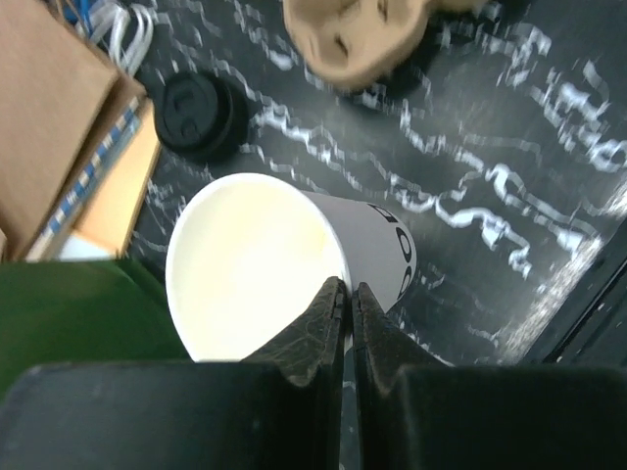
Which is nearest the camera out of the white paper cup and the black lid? Checking the white paper cup against the black lid, the one with less depth is the white paper cup.
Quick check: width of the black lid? The width across the black lid works out to 8.6 centimetres.
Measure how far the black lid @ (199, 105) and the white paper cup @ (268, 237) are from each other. The actual distance between the black lid @ (199, 105) and the white paper cup @ (268, 237) is close to 26.5 centimetres.
